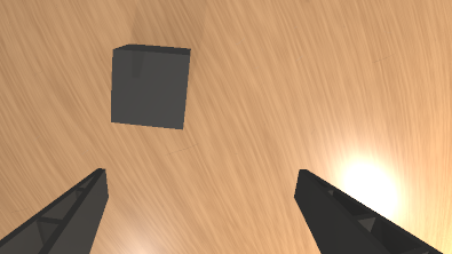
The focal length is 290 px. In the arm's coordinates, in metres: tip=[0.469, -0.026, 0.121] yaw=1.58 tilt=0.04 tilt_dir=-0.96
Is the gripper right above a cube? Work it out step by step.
Cube: at (149, 85)
Going straight down, the gripper lands at: (200, 126)
Error right in the image ≈ -0.029 m
Error up in the image ≈ 0.038 m
Image right, in the arm's axes = (cos(yaw), sin(yaw)) = (cos(1.58), sin(1.58)) = (-0.009, 1.000)
Image up, in the arm's axes = (-sin(yaw), cos(yaw)) = (-1.000, -0.009)
Move = error right × image right + error up × image up = -0.029 × (-0.009, 1.000) + 0.038 × (-1.000, -0.009) = (-0.038, -0.029) m
Goal = tip + move = (0.469, -0.026) + (-0.038, -0.029) = (0.431, -0.055) m
Length of the move = √((-0.038)² + (-0.029)²) = 0.048 m
Lined up (within 0.02 m)? 0.048 ≥ 0.02, so no
